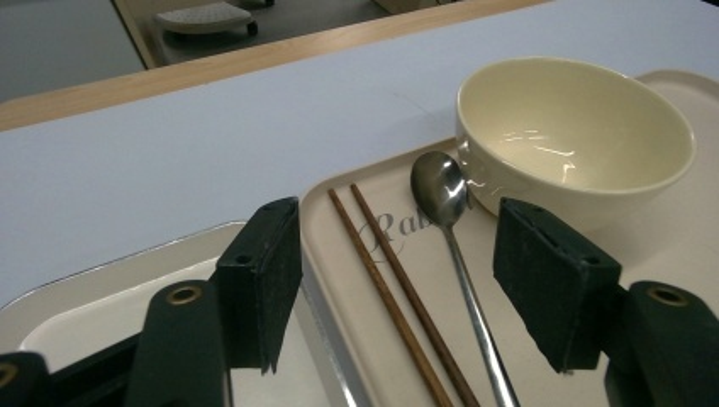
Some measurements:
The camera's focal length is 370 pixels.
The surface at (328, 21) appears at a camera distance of 67.3 inches.
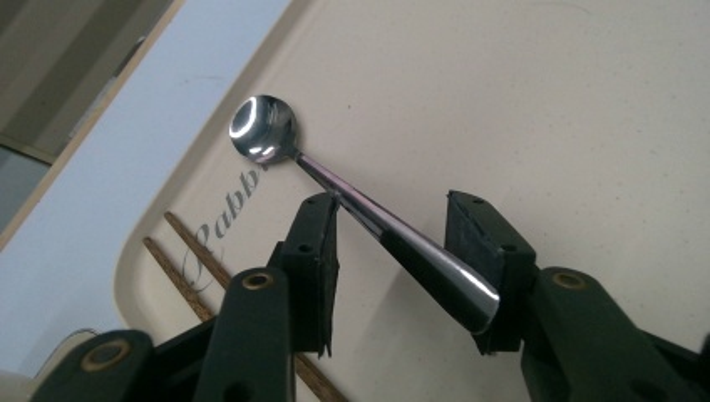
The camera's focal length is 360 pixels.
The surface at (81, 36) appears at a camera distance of 41.7 inches.
